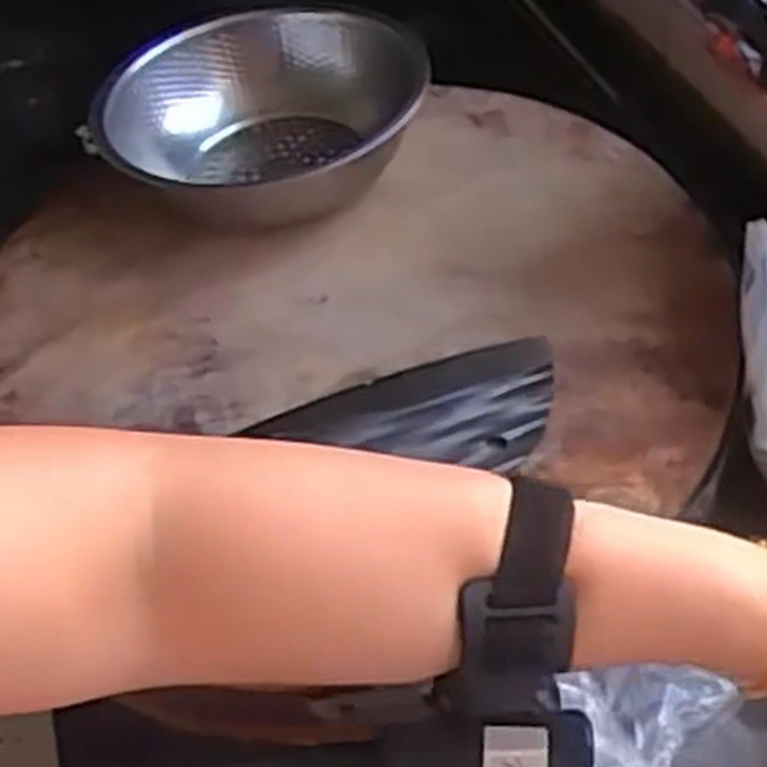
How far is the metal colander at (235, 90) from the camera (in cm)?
80.9
